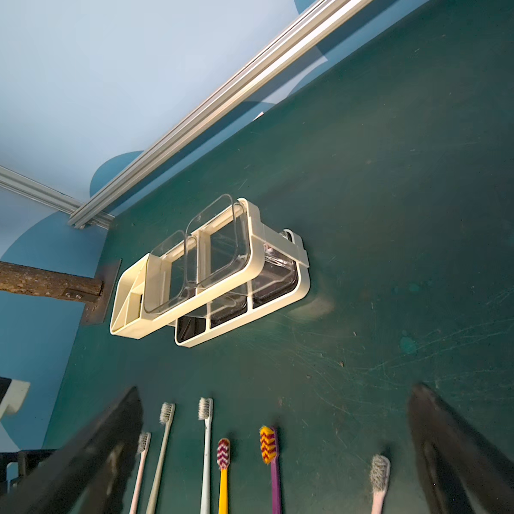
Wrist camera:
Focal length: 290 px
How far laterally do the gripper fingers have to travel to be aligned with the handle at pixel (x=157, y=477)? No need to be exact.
Roughly 14 cm left for the handle at pixel (x=157, y=477).
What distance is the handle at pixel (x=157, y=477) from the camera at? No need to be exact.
About 37 cm.
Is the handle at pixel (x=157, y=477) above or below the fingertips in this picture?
The handle at pixel (x=157, y=477) appears below the fingertips in the picture.
